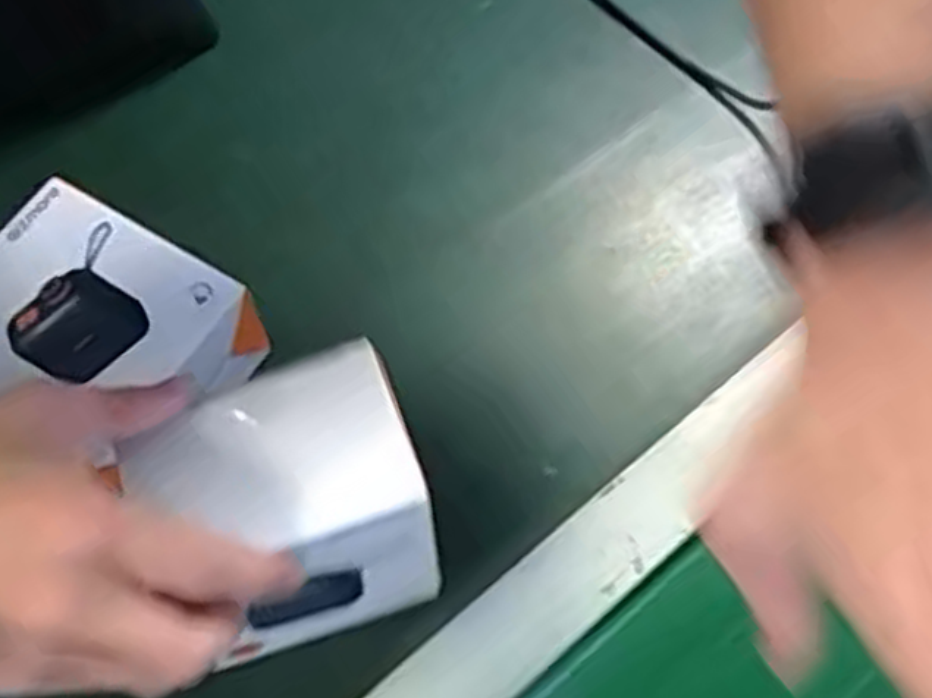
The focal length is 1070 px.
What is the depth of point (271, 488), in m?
0.373
